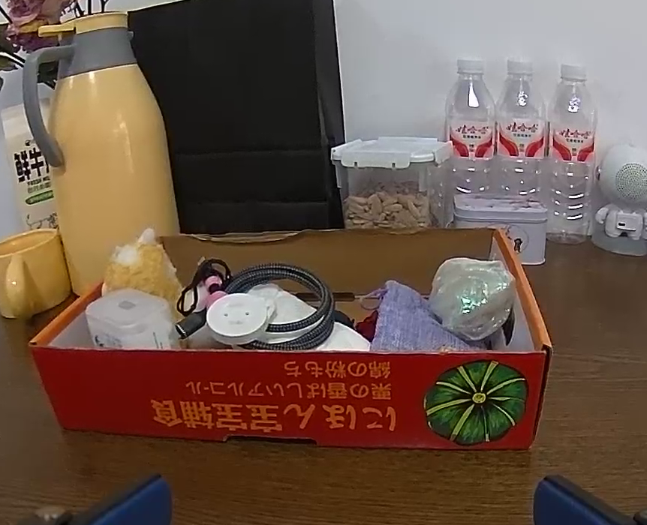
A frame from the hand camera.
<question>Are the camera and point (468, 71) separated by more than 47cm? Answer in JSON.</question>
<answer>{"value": true}</answer>
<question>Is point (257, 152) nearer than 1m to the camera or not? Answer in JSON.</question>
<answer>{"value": true}</answer>
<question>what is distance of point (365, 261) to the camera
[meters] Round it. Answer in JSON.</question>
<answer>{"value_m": 0.52}</answer>
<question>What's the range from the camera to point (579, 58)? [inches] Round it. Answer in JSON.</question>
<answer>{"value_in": 25}</answer>
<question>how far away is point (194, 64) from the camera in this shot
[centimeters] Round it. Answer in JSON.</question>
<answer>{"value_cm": 64}</answer>
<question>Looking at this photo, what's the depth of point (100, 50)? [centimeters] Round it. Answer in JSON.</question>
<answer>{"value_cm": 54}</answer>
